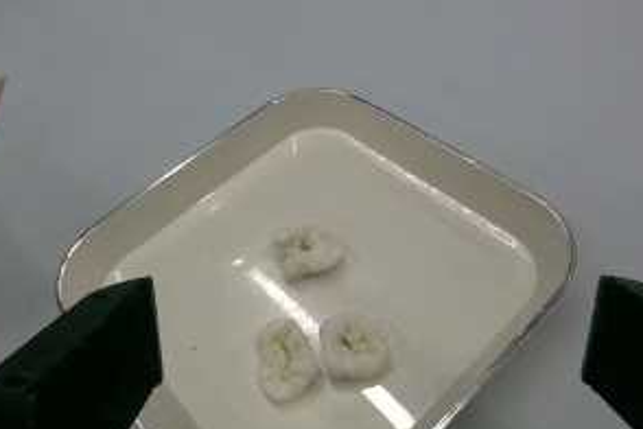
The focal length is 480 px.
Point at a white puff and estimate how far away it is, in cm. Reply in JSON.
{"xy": [287, 373], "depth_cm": 15.7}
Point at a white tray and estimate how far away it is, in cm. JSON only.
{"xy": [456, 268], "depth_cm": 17.6}
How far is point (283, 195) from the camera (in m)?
0.210
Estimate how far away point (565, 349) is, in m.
0.156
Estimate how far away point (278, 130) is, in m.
0.226
